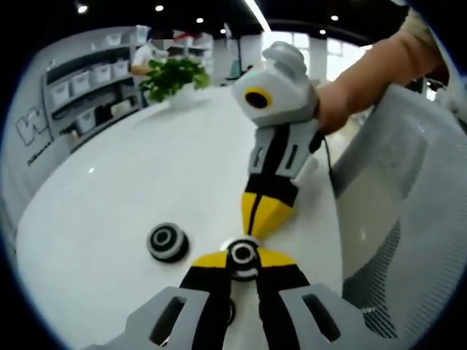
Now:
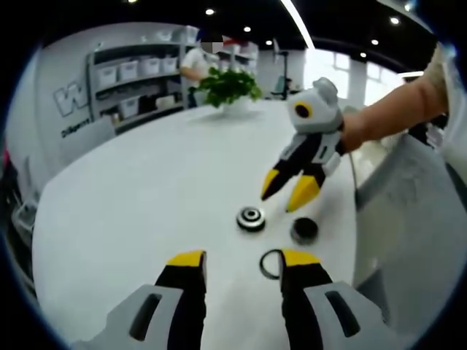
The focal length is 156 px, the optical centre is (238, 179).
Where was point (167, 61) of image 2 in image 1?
[118, 65]
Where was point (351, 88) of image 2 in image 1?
[312, 66]
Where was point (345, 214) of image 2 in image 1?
[320, 209]
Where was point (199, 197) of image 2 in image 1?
[120, 216]
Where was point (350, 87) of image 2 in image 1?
[311, 65]
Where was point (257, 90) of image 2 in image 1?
[205, 75]
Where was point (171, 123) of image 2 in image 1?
[118, 129]
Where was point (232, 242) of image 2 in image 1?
[149, 278]
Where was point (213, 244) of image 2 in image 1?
[130, 281]
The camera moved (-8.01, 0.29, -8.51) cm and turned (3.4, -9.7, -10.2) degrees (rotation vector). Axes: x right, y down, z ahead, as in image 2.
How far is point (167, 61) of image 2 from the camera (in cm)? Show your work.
In image 1: (118, 65)
Lens distortion: too large to triangulate
Depth by eye ≈ 156.2 cm
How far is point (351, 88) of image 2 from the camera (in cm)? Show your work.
In image 1: (312, 66)
Lens distortion: too large to triangulate
Depth by eye ≈ 334.0 cm
